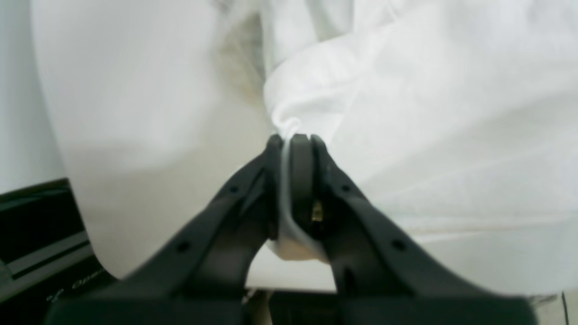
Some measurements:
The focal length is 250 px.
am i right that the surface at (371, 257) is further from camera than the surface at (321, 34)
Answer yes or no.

No.

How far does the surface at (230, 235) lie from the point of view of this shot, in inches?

It's roughly 2.8 inches from the lens.

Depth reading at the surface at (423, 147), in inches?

Approximately 6.8 inches.

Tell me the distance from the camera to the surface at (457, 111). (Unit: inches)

Maybe 6.2 inches.

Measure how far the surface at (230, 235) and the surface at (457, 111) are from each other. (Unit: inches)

My estimate is 6.3 inches.

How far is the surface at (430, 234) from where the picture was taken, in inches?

It's about 7.4 inches away.

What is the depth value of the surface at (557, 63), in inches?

About 5.3 inches from the camera.

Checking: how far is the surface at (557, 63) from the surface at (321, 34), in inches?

5.5 inches

